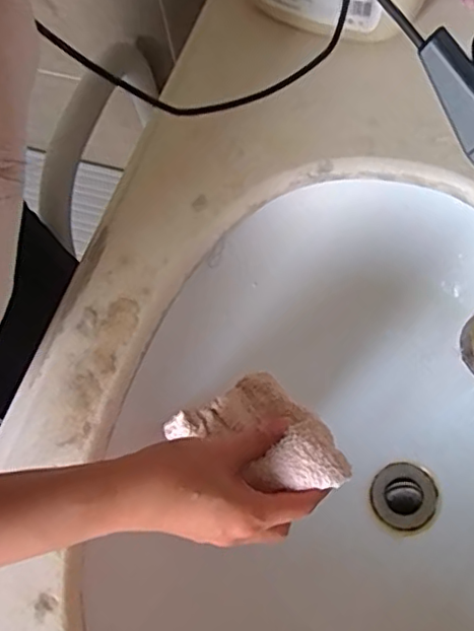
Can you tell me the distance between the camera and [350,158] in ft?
1.653

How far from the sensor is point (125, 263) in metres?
0.479

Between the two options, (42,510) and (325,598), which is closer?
(42,510)

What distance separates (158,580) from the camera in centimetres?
46.9

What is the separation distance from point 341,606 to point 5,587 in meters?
0.259

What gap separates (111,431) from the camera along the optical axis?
43.4 cm

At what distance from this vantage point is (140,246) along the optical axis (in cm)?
48.4

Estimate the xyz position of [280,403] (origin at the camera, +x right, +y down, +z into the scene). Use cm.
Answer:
(3.0, 6.0, 39.2)

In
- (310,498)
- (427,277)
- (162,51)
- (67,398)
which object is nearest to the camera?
(310,498)

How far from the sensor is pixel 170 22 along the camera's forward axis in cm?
79.6

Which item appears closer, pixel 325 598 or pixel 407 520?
pixel 325 598

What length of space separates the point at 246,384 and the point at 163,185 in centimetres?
19.1

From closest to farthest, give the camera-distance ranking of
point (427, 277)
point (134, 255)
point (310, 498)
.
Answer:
point (310, 498) < point (134, 255) < point (427, 277)

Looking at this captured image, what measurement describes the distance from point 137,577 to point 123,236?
278 millimetres

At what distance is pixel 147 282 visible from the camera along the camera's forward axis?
18.45 inches

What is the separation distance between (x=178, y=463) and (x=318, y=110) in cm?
34.6

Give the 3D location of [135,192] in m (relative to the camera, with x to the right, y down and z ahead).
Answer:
(-0.084, -0.101, 0.512)

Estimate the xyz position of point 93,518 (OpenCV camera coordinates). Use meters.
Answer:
(-0.072, 0.103, 0.292)

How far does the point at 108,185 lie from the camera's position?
1.128 m

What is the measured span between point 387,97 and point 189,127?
174 millimetres

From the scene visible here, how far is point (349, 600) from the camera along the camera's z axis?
18.28 inches

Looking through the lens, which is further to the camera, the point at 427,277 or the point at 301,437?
the point at 427,277

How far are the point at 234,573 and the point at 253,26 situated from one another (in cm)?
49.3
